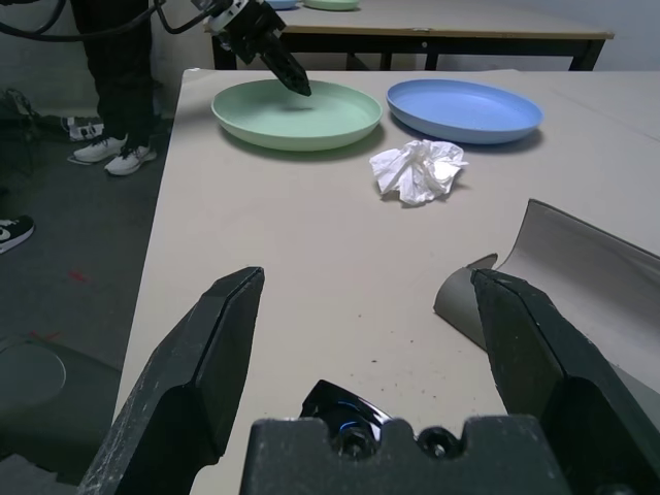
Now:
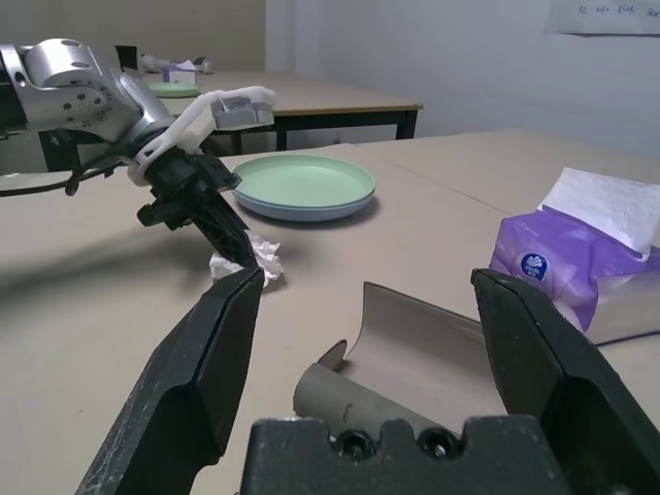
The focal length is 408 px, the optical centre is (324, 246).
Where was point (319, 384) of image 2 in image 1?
[465, 286]
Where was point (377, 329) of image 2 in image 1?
[531, 253]
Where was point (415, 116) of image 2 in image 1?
[600, 46]
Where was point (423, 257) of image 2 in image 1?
[589, 195]
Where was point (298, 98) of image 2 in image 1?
[458, 19]
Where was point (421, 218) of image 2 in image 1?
[592, 156]
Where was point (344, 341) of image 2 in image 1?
[495, 255]
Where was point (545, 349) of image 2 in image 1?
on the gripper
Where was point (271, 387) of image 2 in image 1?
[414, 284]
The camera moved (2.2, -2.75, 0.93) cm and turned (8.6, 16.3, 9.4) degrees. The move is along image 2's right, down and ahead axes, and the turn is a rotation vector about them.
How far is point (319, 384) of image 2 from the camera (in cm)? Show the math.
Same point in image 1: (465, 286)
Lens distortion: small
With the camera's turn undone = (465, 286) rotated by (-8.6, -16.3, -9.4) degrees = (355, 332)
Disparity in y = 332 - 384 = -52 px
Pixels from centre = 332 - 246 = 86 px
Depth = (focal length * move down - pixels from centre * move ahead) / disparity = (408 * (-2.75) - 86 * 0.93) / (-52) = (-1122 - 79.98) / (-52) = -1201.98 / (-52) = 23.1 cm
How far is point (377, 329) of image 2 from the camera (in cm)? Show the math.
Same point in image 1: (531, 253)
Lens distortion: small
With the camera's turn undone = (531, 253) rotated by (-8.6, -16.3, -9.4) degrees = (405, 289)
Disparity in y = 289 - 329 = -40 px
Pixels from centre = 289 - 246 = 43 px
Depth = (focal length * move down - pixels from centre * move ahead) / disparity = (408 * (-2.75) - 43 * 0.93) / (-40) = (-1122 - 39.99) / (-40) = -1161.99 / (-40) = 29.0 cm
